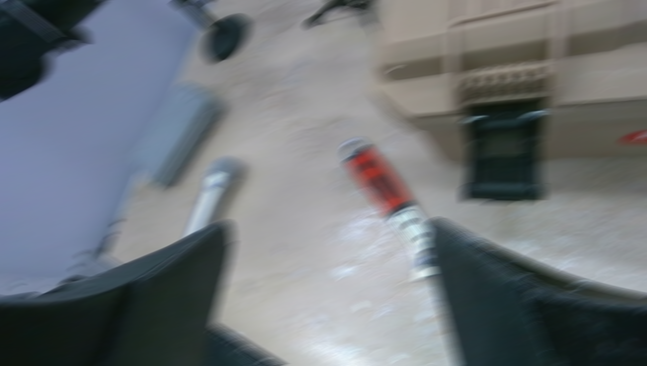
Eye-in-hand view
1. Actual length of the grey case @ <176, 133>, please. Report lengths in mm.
~196 mm
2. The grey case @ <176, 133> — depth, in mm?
~622 mm
